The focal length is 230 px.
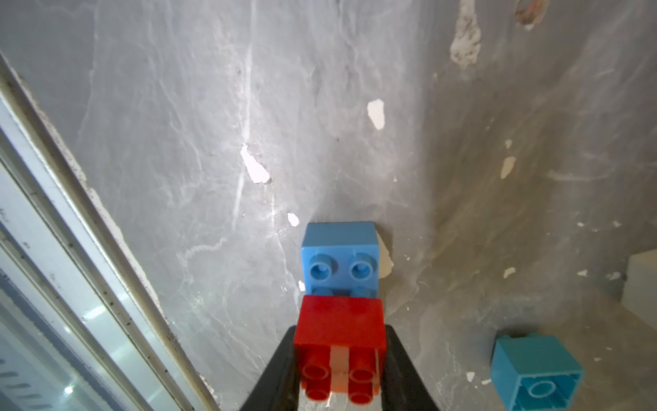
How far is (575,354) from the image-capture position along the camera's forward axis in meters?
0.141

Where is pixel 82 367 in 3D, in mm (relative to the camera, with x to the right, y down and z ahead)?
(-156, 92, 142)

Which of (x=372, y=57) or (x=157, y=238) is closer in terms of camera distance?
(x=372, y=57)

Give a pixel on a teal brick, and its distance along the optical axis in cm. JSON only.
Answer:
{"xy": [533, 374], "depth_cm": 11.6}

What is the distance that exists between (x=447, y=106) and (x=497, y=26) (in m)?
0.026

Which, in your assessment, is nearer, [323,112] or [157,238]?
[323,112]

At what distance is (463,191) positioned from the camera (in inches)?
3.92

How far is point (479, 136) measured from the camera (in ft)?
0.298

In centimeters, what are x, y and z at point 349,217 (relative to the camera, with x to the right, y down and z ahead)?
(0.6, 0.5, 10.5)

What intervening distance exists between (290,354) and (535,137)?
0.118 meters

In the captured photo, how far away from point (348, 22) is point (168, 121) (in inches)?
2.95

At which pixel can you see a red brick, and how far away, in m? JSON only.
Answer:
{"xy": [340, 331], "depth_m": 0.083}

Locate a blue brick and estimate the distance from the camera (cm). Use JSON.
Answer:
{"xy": [340, 256], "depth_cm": 9.3}

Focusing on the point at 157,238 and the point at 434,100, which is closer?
the point at 434,100

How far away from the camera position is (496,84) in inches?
3.29

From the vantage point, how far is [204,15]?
3.00 inches

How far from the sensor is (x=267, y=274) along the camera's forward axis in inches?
4.64

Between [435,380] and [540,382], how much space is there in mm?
56

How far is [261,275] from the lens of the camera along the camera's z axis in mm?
118

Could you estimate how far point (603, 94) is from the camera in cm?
8.4
